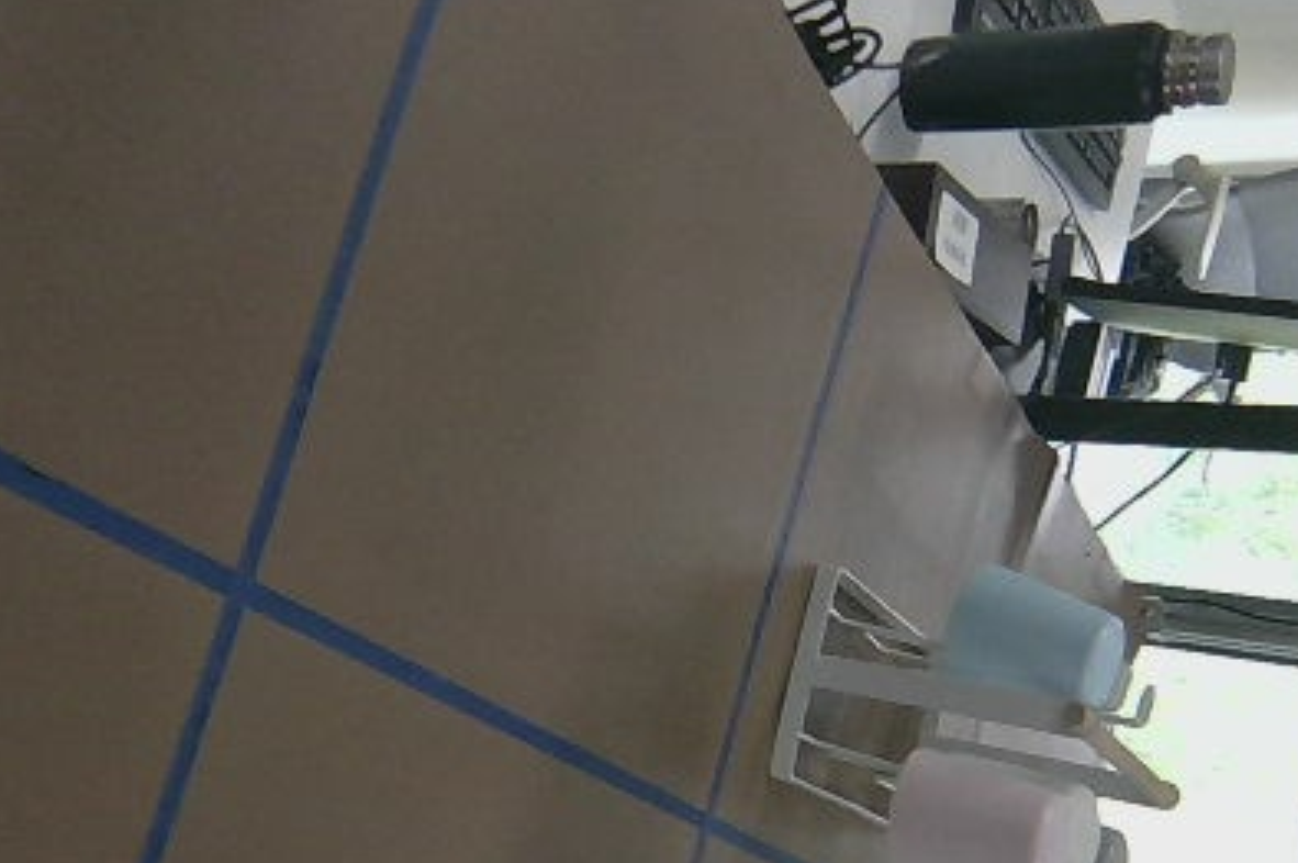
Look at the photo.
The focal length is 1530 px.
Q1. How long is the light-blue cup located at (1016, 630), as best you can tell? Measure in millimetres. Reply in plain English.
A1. The longest visible dimension of the light-blue cup located at (1016, 630) is 103 millimetres.

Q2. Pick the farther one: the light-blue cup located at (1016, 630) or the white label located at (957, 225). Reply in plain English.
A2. Between the light-blue cup located at (1016, 630) and the white label located at (957, 225), the more distant from the lens is the white label.

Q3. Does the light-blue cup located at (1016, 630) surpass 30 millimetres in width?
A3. Yes.

